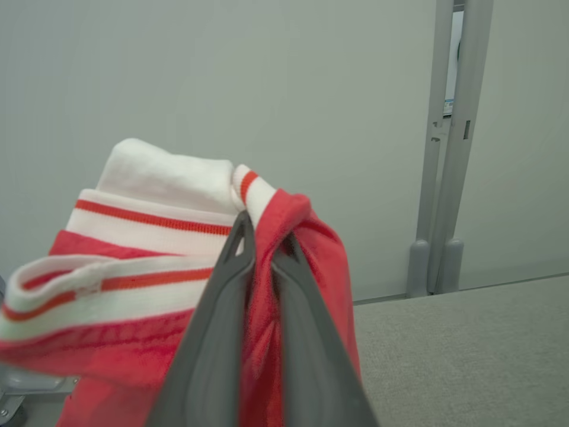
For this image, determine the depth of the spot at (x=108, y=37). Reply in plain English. From where the picture was taken, the spot at (x=108, y=37) is about 42.1 cm away.
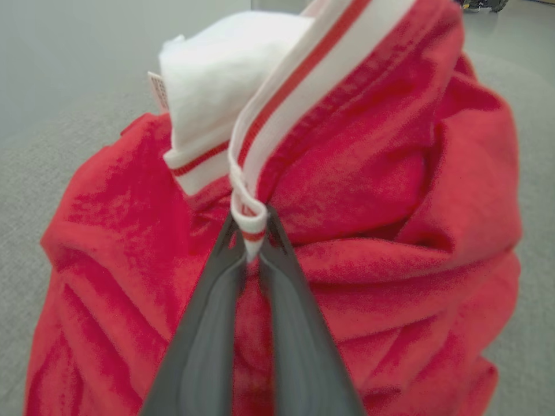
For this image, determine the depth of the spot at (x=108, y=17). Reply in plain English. From where the picture was taken, the spot at (x=108, y=17) is about 51.8 cm away.
